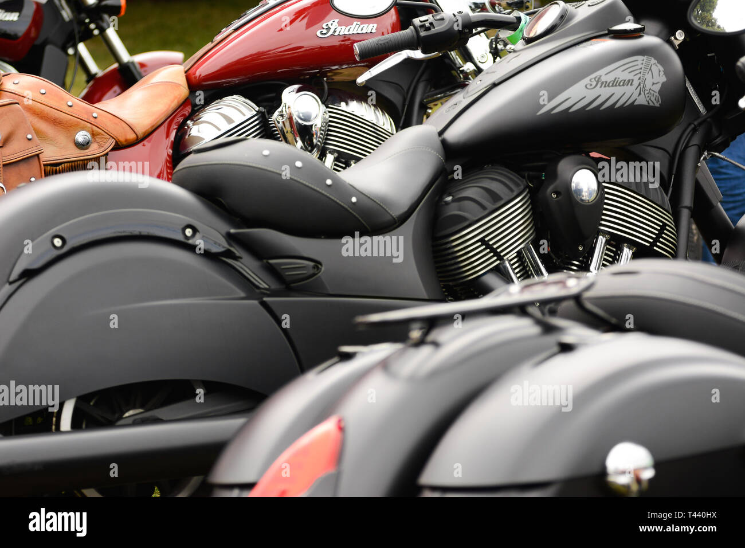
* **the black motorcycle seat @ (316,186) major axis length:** 0.52 meters
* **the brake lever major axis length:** 0.19 meters
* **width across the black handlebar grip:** 0.04 meters
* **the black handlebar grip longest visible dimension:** 0.14 meters
